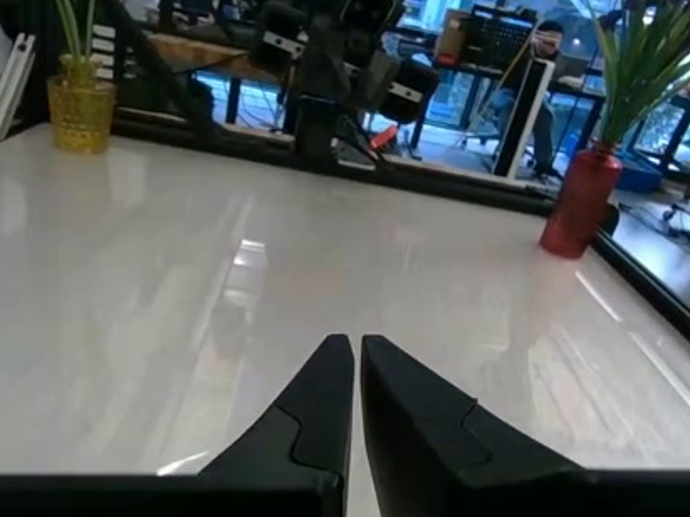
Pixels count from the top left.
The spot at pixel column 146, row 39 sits 66.4 cm from the camera.
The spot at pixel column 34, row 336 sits 32.5 cm from the camera.
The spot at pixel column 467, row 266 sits 56.6 cm from the camera.
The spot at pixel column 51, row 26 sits 64.6 cm from the camera.
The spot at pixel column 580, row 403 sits 38.9 cm from the camera.
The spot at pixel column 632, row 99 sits 58.3 cm from the camera.
